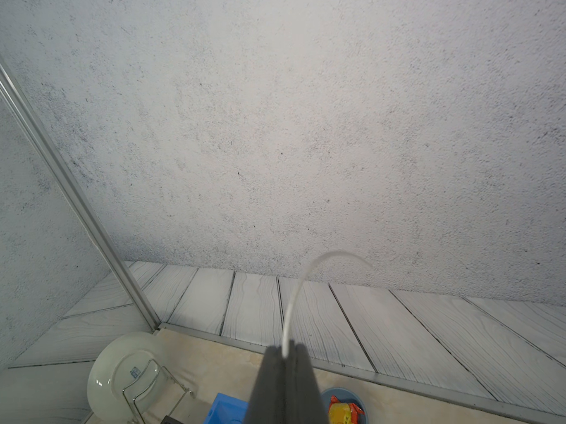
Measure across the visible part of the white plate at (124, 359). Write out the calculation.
Physical span ≈ 16.3 cm
Edge pixels: (96, 359), (158, 395)
Span in the image = sqrt((158 - 96)^2 + (395 - 359)^2) = 72 px
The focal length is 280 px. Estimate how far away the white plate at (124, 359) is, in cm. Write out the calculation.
Depth = focal length * physical span / span in the image = 280 * 16.3 / 72 = 63.4 cm
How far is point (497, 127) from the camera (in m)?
0.345
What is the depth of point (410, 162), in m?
0.405
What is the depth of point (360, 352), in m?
0.633
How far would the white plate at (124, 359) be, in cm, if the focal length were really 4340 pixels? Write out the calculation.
Depth = focal length * physical span / span in the image = 4340 * 16.3 / 72 = 982.5 cm
